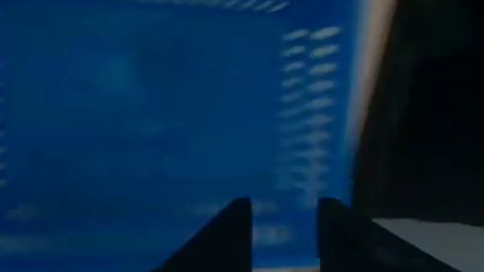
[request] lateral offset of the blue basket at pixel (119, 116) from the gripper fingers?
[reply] Should be 7.3 cm left.
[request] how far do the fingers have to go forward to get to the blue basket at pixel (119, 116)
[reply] 8.7 cm forward.
